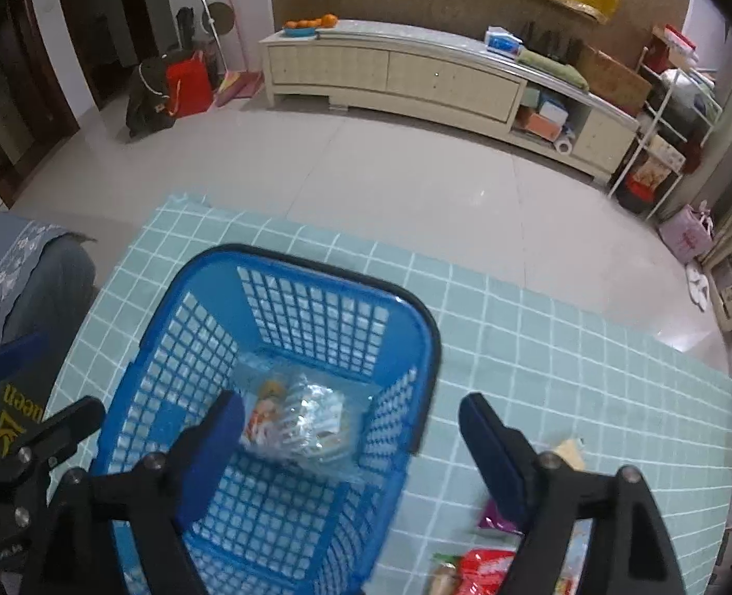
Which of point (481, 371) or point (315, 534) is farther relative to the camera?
point (481, 371)

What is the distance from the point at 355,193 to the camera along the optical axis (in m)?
1.030

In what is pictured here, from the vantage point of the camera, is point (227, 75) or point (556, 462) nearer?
point (556, 462)

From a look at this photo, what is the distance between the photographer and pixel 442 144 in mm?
1197

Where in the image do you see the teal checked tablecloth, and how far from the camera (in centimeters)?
(557, 372), 29.9 centimeters

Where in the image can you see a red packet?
(474, 585)

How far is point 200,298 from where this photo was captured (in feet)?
0.680

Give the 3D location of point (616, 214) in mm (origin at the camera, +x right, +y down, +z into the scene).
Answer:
(1180, -403, 1115)

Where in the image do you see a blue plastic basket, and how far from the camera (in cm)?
(297, 261), 19.8 cm

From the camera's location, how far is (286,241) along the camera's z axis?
1.190 ft

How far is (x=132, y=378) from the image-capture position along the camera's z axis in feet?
0.513

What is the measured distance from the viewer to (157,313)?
0.177 meters

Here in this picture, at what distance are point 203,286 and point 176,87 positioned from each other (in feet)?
5.420

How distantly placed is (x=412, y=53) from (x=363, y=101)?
0.333 m

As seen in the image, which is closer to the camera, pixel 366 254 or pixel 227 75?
pixel 366 254

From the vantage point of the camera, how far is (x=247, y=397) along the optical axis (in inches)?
9.21

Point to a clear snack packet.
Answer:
[297,422]

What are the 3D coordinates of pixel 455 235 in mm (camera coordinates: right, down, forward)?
(280, -194, 961)

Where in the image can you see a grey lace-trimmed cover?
(21, 279)

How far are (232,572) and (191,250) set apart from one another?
1.182ft

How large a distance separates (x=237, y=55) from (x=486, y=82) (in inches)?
53.04

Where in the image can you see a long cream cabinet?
[401,76]

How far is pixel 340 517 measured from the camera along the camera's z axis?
0.219m
